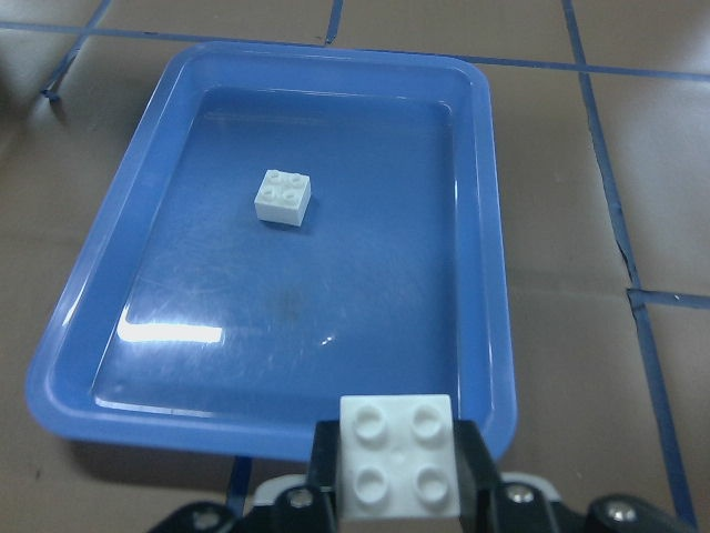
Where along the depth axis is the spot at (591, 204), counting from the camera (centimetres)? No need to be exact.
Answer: About 39 centimetres.
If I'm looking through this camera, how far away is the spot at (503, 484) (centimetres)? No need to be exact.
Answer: About 12 centimetres.
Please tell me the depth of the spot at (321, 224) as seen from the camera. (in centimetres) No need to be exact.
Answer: About 38 centimetres.
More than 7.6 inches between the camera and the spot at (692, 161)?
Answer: Yes.
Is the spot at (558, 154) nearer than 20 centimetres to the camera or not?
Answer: No.
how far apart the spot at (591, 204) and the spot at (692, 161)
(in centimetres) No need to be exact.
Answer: About 11 centimetres.
